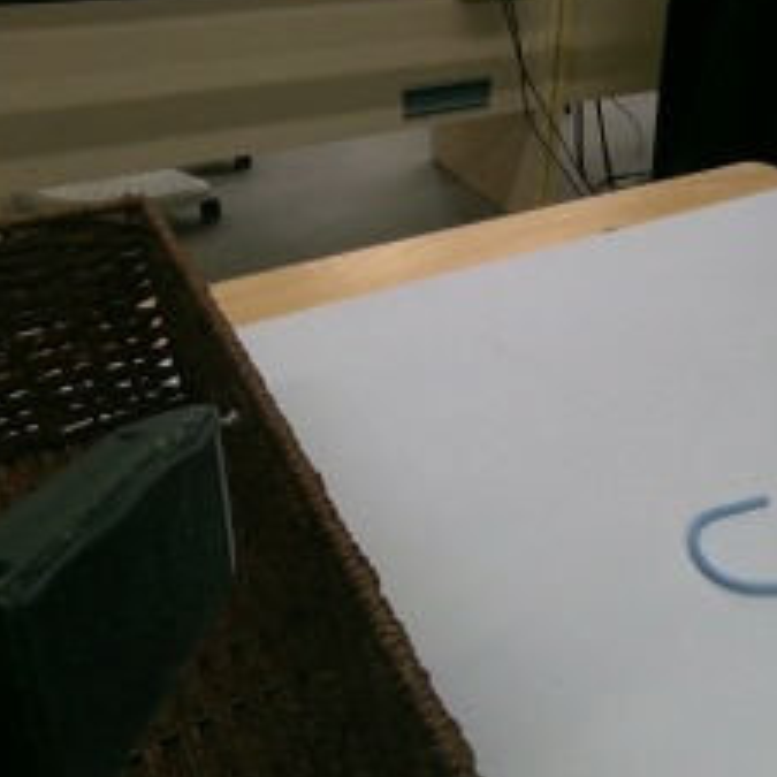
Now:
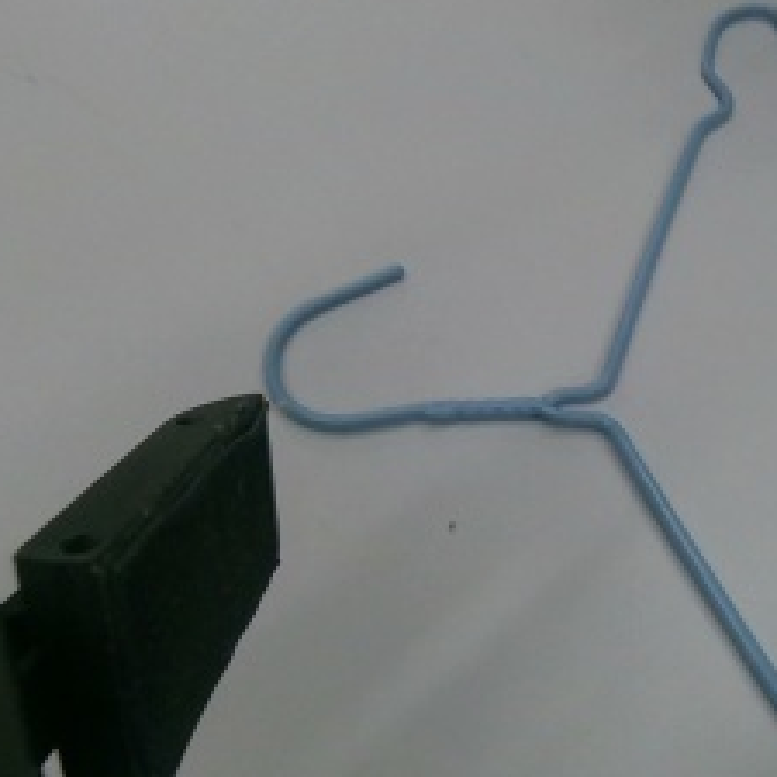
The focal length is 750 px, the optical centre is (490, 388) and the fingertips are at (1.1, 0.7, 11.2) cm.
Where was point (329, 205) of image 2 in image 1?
[711, 451]
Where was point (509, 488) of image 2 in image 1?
out of view
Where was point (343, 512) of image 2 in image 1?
[757, 644]
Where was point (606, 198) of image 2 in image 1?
out of view
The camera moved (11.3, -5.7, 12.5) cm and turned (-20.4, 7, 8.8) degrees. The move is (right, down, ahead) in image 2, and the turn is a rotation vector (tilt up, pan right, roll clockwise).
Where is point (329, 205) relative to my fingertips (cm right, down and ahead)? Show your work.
Match in image 1: (711, 451)
Lens distortion: small
Corrected for the turn = (711, 451) rotated by (20.4, -7, -8.8) degrees = (607, 153)
Shift in x = 607 − 329 = 278 px
Pixels from centre = 607 − 490 = 117 px
Depth = (focal length × move right − pixels from centre × move ahead) ÷ shift = (750 × 11.3 − 117 × 12.5) ÷ 278 = (8475 − 1462.5) ÷ 278 = 7012.5 ÷ 278 = 25.2 cm
Right of the camera = (x − centre x) × depth ÷ focal length = (329 − 490) × 25.2 ÷ 750 = -5.4 cm
Down from the camera = (y − centre y) × depth ÷ focal length = (205 − 388) × 25.2 ÷ 750 = -6.1 cm
Offset = (right, down, depth) − fingertips = (-5.4, -6.1, 25.2) − (1.1, 0.7, 11.2) = (-6.5, -6.8, 14.0) cm
Would the fingertips close on that exact spot? no
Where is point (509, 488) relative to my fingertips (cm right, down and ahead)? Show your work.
Match in image 1: out of view, so can't triangulate
Depth ≈ 20.1 cm
Right of the camera = (x − centre x) × depth ÷ focal length = (509 − 490) × 20.1 ÷ 750 = 0.5 cm
Down from the camera = (y − centre y) × depth ÷ focal length = (488 − 388) × 20.1 ÷ 750 = 2.7 cm
Offset = (right, down, depth) − fingertips = (0.5, 2.7, 20.1) − (1.1, 0.7, 11.2) = (-0.6, 2.0, 8.9) cm
Would the fingertips close on that exact spot? no
